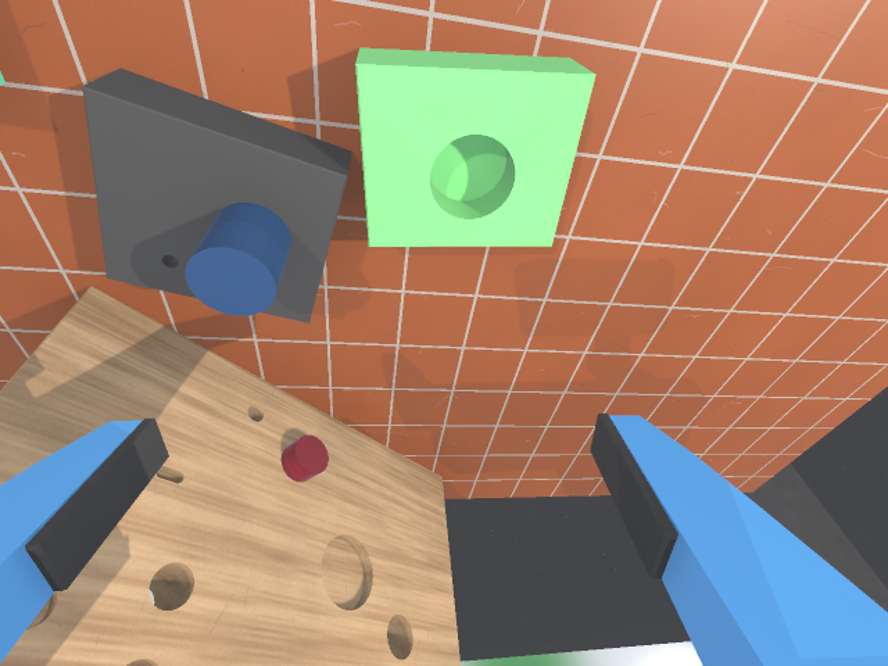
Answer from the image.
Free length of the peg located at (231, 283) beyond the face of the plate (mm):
25 millimetres
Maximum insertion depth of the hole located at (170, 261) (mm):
3 millimetres
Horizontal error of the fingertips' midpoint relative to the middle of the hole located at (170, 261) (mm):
68 millimetres
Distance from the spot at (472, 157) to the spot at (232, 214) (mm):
73 millimetres
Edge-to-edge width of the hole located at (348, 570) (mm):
30 millimetres
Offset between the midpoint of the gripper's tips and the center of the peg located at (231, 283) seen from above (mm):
40 millimetres
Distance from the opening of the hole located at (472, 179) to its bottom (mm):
13 millimetres
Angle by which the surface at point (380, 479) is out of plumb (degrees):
0°
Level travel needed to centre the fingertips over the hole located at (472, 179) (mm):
33 millimetres
